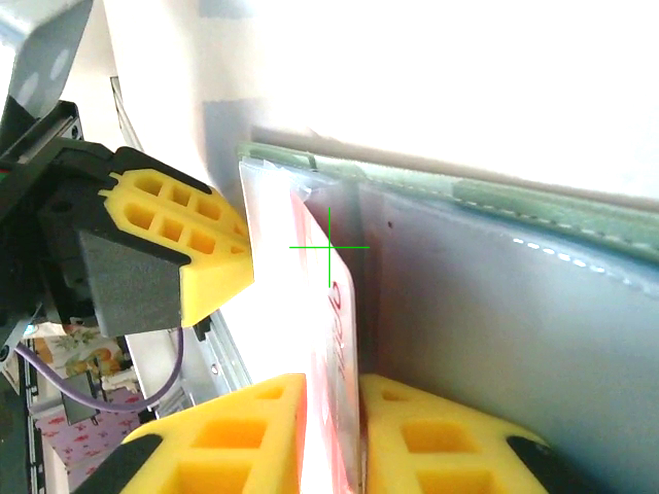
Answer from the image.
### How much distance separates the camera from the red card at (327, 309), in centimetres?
8.7 centimeters

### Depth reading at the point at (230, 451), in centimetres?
6.0 centimeters

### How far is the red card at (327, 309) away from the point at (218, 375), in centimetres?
28.6 centimeters

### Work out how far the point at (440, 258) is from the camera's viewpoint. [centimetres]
7.9 centimeters

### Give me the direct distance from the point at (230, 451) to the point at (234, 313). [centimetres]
19.8 centimeters

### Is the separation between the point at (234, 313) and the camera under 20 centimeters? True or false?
false

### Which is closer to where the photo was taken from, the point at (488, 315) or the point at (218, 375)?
the point at (488, 315)

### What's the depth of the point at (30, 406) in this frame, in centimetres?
331.8 centimeters

